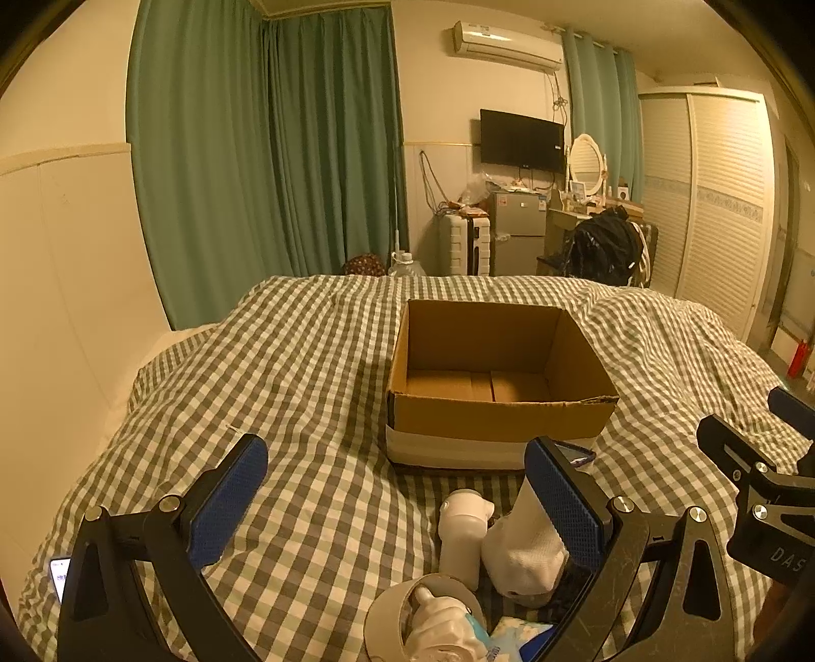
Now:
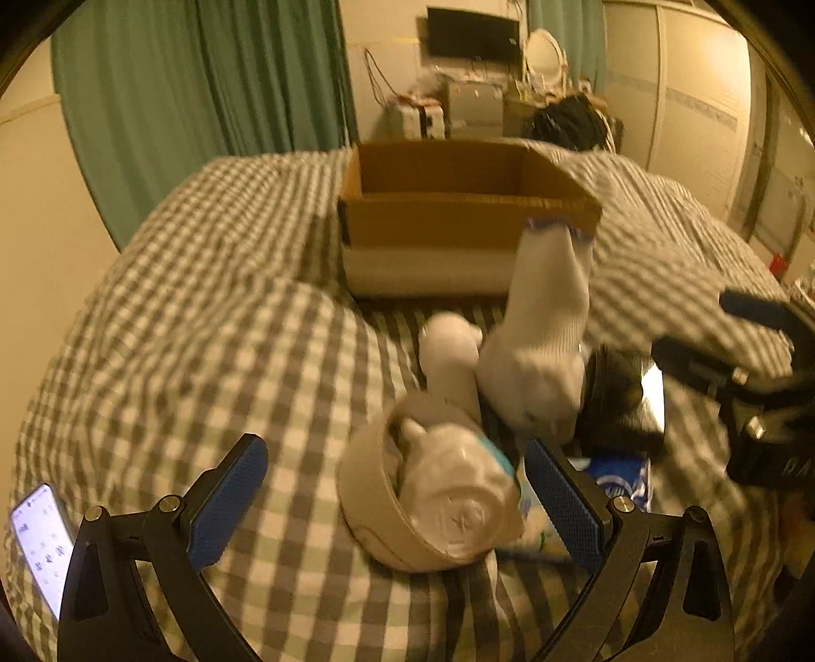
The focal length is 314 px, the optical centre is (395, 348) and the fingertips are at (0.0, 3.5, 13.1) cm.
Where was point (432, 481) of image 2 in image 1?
[429, 640]
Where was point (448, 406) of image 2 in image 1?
[452, 580]
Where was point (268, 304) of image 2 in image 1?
[320, 475]
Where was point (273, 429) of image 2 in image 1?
[322, 587]
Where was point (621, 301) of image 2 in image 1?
[622, 480]
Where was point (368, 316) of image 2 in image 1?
[401, 483]
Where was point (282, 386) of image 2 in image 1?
[329, 555]
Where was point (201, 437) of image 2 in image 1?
[266, 582]
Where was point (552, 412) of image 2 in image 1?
[531, 592]
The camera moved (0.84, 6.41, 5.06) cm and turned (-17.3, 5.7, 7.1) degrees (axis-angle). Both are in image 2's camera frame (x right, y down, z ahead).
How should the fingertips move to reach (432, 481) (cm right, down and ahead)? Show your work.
In image 1: (429, 640)
Lens distortion: too large to triangulate
Estimated depth ≈ 9.9 cm
Right of the camera ≈ 1.3 cm
Down from the camera ≈ 4.5 cm
From the fingertips = (right, down, depth) − fingertips = (1.3, 4.5, 9.9) − (0.0, 3.5, 13.1) = (1.3, 1.0, -3.2) cm
Between the fingers? maybe
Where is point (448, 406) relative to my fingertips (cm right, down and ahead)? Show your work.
In image 1: (452, 580)
Lens distortion: too large to triangulate
Estimated depth ≈ 15.3 cm
Right of the camera = (x − centre x) × depth / focal length = (448 − 395) × 15.3 / 314 = 2.6 cm
Down from the camera = (y − centre y) × depth / focal length = (406 − 348) × 15.3 / 314 = 2.8 cm
From the fingertips = (right, down, depth) − fingertips = (2.6, 2.8, 15.3) − (0.0, 3.5, 13.1) = (2.6, -0.7, 2.2) cm
Between the fingers? no
